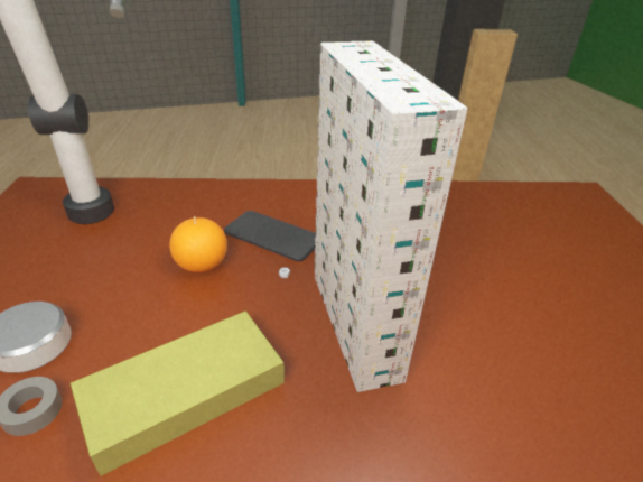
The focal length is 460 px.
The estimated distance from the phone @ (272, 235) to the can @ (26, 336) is thirty-five centimetres.
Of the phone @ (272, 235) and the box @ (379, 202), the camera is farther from the phone.
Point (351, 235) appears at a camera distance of forty-four centimetres.
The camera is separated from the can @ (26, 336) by fifty centimetres.
